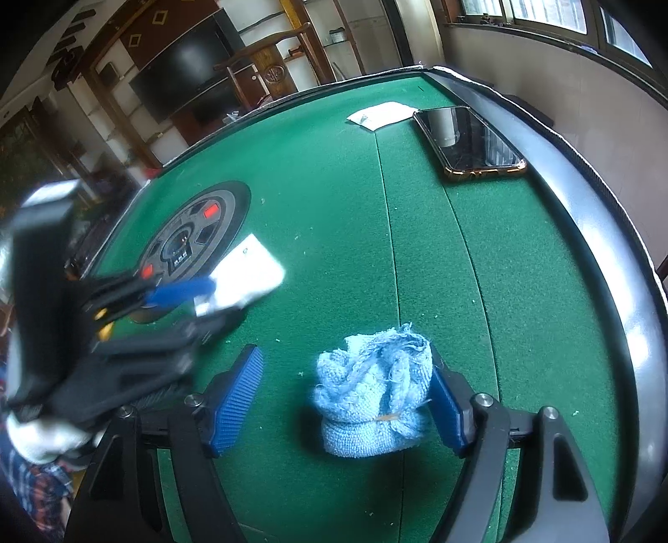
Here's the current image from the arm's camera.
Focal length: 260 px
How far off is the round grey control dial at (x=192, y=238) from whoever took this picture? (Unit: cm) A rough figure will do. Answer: approx. 27 centimetres
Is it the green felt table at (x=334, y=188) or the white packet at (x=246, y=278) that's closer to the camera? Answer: the white packet
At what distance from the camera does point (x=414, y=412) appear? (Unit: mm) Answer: approx. 87 millimetres
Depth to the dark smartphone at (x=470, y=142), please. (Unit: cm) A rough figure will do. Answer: approx. 19 centimetres
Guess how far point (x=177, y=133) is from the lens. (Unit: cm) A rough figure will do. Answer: approx. 204 centimetres
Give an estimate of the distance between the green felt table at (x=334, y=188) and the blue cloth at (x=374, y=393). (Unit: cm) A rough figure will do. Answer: approx. 19 centimetres
